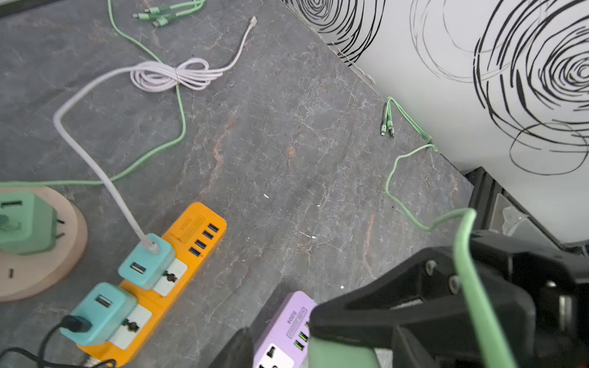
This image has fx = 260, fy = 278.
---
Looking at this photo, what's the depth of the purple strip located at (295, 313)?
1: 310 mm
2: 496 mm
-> 1
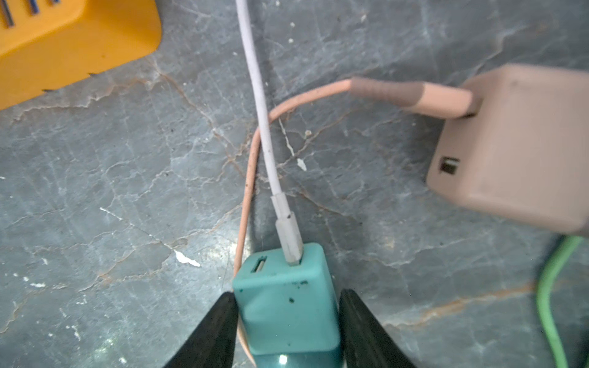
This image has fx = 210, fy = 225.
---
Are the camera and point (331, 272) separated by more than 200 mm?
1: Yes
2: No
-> 2
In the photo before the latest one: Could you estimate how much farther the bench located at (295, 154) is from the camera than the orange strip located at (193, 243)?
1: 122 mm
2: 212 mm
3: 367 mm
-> 1
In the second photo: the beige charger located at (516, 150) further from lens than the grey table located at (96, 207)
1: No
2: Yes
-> 1
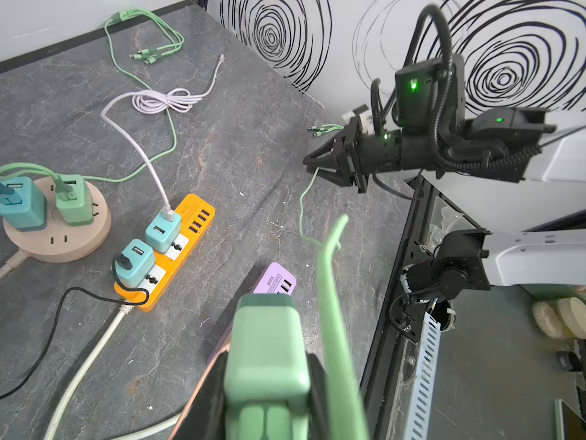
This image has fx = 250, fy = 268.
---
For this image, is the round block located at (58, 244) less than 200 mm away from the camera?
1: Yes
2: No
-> 2
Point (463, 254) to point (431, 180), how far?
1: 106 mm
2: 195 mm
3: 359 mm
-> 3
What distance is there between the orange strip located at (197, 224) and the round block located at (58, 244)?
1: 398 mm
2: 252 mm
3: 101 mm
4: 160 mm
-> 4
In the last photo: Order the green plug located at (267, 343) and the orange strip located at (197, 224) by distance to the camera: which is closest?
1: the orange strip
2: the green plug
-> 2
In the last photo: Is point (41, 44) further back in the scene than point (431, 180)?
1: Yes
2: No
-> 2
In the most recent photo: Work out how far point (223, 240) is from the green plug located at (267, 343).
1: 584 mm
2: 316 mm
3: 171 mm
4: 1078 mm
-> 2
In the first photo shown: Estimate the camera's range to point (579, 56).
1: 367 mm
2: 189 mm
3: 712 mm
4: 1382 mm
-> 1
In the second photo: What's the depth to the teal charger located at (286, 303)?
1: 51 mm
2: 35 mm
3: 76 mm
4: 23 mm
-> 3
